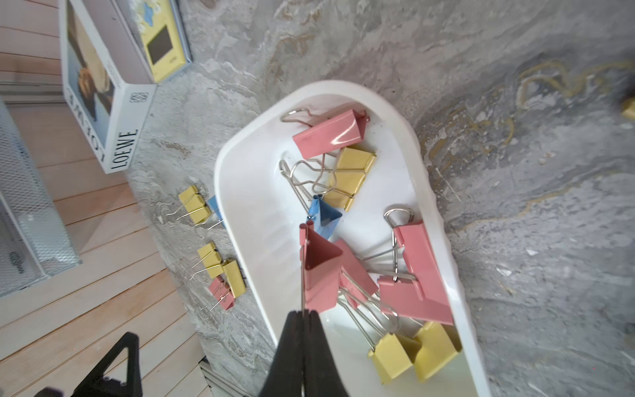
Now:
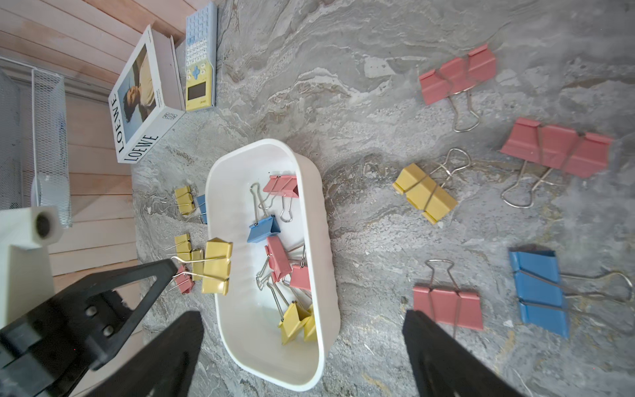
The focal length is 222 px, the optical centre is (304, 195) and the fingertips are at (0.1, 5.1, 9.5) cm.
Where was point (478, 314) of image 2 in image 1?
out of view
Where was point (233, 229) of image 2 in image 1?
[270, 239]
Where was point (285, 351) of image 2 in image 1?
[392, 390]
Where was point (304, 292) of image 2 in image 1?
[408, 316]
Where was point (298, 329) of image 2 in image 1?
[408, 370]
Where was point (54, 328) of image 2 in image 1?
out of view
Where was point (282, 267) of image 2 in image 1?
[362, 285]
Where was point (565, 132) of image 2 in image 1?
out of view
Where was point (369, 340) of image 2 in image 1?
[541, 380]
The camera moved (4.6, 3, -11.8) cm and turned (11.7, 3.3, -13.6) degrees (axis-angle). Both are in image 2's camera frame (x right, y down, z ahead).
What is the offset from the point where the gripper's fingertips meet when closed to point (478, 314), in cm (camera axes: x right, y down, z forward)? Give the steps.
Match in image 1: out of view, so can't triangulate
Estimated depth: about 18.1 cm
Right of the camera: about 14.3 cm
Down from the camera: about 9.0 cm
From the fingertips = (right, down, depth) - fingertips = (14.3, 9.0, 18.1) - (0.1, 5.1, 9.5) = (14.2, 3.9, 8.6) cm
If I closed now, would that point be between the fingertips? no
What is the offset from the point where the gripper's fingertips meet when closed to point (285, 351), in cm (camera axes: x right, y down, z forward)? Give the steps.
Match in image 1: (392, 390)
Lens distortion: small
With the camera's turn undone = (392, 390) rotated by (-11.7, -3.3, 13.6) degrees = (333, 504)
Shift in y = 504 - 351 = 153 px
Pixels from centre = 504 - 195 = 309 px
Depth = (focal length * move down - pixels from centre * move ahead) / shift = (222 * 3 - 309 * (-11.8)) / 153 = (666 - (-3646.2)) / 153 = 4312.2 / 153 = 28.2 cm
Right of the camera: about -2.4 cm
Down from the camera: about 18.4 cm
From the fingertips = (right, down, depth) - fingertips = (-2.4, 18.4, 28.2) - (0.1, 5.1, 9.5) = (-2.5, 13.3, 18.7) cm
If I closed now, would that point be between the fingertips? no
